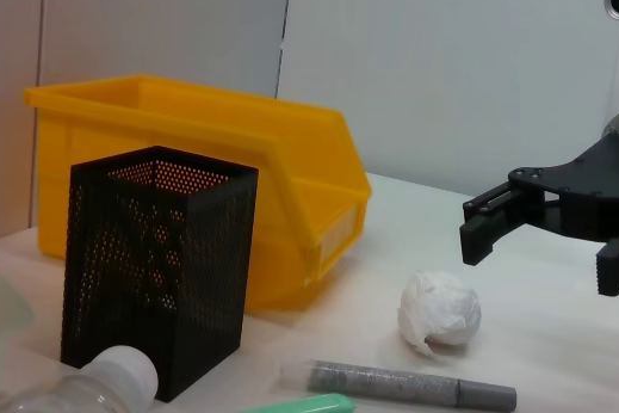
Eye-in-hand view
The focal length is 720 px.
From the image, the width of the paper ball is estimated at 2.1 inches.
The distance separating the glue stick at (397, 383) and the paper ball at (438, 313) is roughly 2.4 inches.
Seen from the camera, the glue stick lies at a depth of 15.7 inches.
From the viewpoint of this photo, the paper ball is 17.5 inches away.
